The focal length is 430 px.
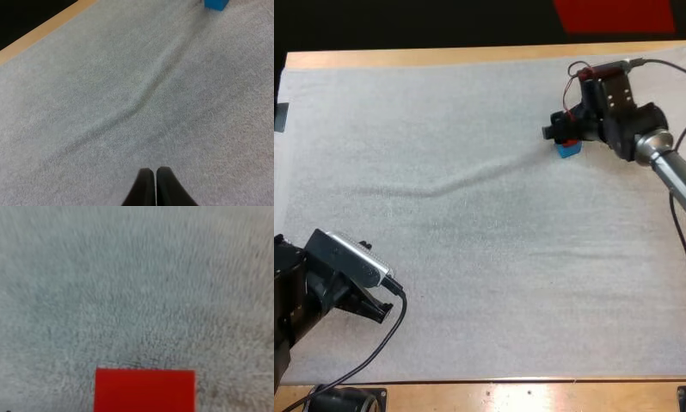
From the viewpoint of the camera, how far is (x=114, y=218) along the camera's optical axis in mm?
269

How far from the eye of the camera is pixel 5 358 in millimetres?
244

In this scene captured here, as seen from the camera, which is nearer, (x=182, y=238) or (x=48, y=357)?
(x=48, y=357)

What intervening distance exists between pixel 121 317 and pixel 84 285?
3.0cm

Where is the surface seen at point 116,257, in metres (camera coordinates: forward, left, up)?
(0.261, 0.013, 0.032)

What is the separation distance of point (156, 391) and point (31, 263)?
137 millimetres

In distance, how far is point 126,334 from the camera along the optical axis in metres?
0.246

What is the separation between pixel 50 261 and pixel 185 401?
0.140m

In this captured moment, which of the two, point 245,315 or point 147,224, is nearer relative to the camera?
point 245,315

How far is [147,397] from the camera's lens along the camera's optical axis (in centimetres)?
15.9

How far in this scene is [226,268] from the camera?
256 millimetres

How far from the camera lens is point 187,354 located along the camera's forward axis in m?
0.241

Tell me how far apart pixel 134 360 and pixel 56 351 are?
45 mm

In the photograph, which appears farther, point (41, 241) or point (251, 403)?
point (41, 241)

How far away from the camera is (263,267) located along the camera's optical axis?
25.6 centimetres

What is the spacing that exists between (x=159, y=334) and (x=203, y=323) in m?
0.026

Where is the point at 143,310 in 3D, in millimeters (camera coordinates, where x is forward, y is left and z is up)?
(250, -4, -1)

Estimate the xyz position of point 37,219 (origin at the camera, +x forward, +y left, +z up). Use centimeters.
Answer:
(27.0, 6.3, 5.6)

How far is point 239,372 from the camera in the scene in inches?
9.34

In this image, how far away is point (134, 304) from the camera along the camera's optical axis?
251 millimetres

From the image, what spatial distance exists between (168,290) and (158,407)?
0.107 m
